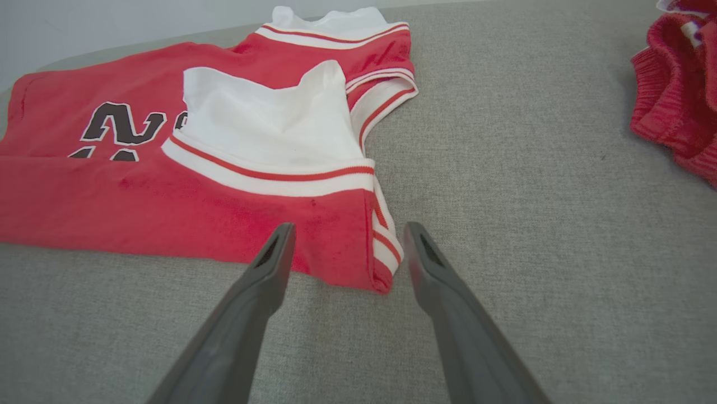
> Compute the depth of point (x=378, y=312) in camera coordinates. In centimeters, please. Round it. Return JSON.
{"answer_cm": 14}
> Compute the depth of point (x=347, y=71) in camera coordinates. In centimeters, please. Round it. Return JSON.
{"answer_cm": 21}
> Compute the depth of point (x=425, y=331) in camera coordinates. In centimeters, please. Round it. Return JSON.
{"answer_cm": 13}
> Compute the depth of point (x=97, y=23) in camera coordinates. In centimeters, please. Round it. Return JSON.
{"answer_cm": 49}
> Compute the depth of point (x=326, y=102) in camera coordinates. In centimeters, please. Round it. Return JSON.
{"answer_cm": 18}
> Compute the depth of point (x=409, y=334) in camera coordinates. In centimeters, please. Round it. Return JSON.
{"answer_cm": 13}
